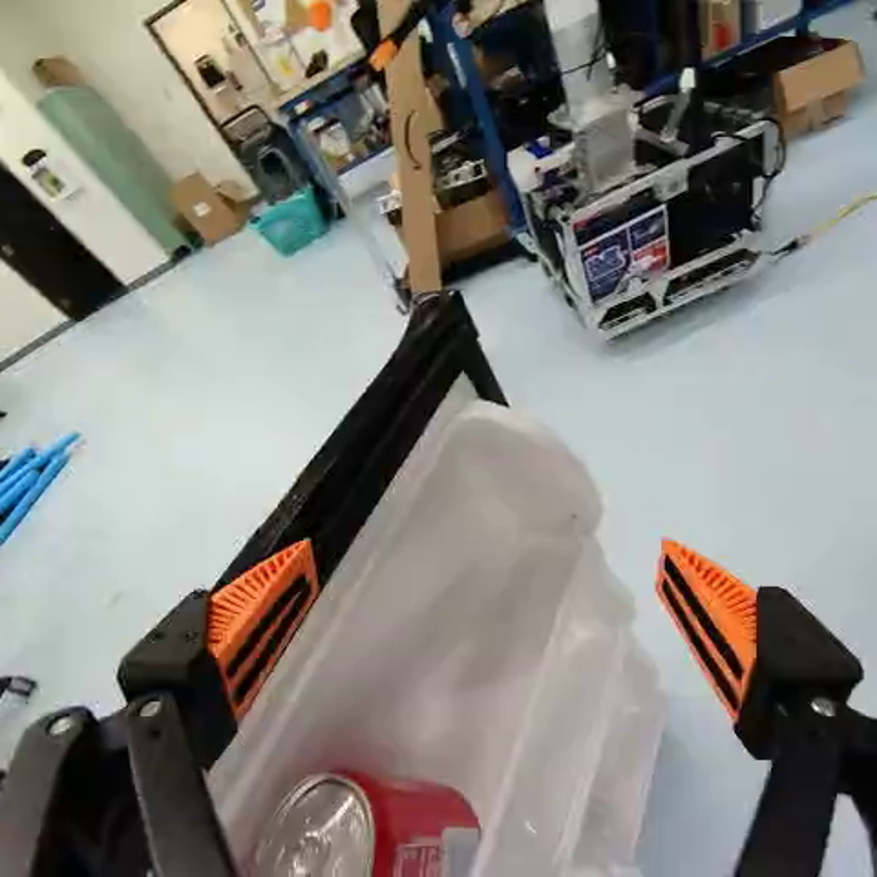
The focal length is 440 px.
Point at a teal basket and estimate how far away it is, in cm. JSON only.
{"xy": [291, 223], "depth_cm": 351.5}
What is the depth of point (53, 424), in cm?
311.1
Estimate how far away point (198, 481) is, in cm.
185.2
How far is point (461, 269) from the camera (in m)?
2.124
